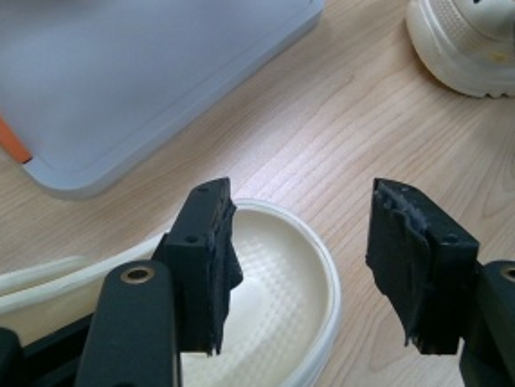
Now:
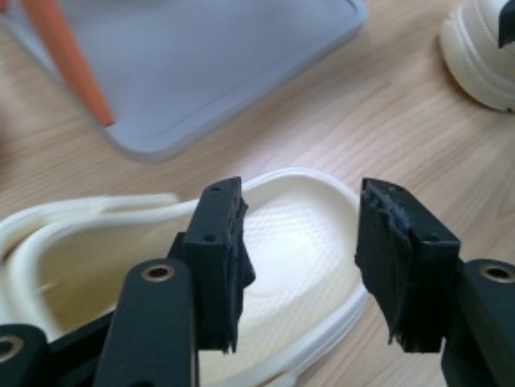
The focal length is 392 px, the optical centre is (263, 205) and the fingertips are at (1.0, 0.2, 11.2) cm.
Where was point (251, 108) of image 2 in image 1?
[197, 123]
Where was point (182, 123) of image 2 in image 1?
[115, 149]
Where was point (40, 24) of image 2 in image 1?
out of view
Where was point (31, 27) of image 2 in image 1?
out of view
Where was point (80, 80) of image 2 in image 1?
out of view
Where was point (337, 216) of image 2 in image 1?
[291, 251]
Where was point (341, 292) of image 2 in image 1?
[301, 340]
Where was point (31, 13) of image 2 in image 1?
out of view
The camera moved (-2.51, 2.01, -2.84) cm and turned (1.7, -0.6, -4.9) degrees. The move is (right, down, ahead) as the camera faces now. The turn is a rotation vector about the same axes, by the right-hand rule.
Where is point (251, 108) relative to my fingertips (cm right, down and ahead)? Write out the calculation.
Same point in image 1: (197, 123)
Lens distortion: small
Without the rotation = (197, 123) rotated by (-1.7, 0.6, 4.9) degrees = (208, 130)
Parallax in x = 208 − 251 = -43 px
Pixels from centre = 208 − 263 = -55 px
Depth = (focal length × move right − pixels from centre × move ahead) / parallax = (392 × (-2.51) − (-55) × (-2.84)) / (-43) = (-983.92 − 156.2) / (-43) = -1140.12 / (-43) = 26.5 cm
Right of the camera = (x − centre x) × depth / focal length = (251 − 263) × 26.5 / 392 = -0.8 cm
Down from the camera = (y − centre y) × depth / focal length = (108 − 205) × 26.5 / 392 = -6.6 cm
From the fingertips = (right, down, depth) − fingertips = (-0.8, -6.6, 26.5) − (1.0, 0.2, 11.2) = (-1.8, -6.8, 15.3) cm
Is that point where the fingertips would close? no
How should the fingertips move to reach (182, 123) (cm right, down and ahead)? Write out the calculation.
Same point in image 1: (115, 149)
Lens distortion: small
Without the rotation = (115, 149) rotated by (-1.7, 0.6, 4.9) degrees = (125, 149)
Parallax in x = 125 − 182 = -57 px
Pixels from centre = 125 − 263 = -138 px
Depth = (focal length × move right − pixels from centre × move ahead) / parallax = (392 × (-2.51) − (-138) × (-2.84)) / (-57) = (-983.92 − 391.92) / (-57) = -1375.84 / (-57) = 24.1 cm
Right of the camera = (x − centre x) × depth / focal length = (182 − 263) × 24.1 / 392 = -5.0 cm
Down from the camera = (y − centre y) × depth / focal length = (123 − 205) × 24.1 / 392 = -5.0 cm
From the fingertips = (right, down, depth) − fingertips = (-5.0, -5.0, 24.1) − (1.0, 0.2, 11.2) = (-6.0, -5.2, 12.9) cm
Is that point where the fingertips would close? no
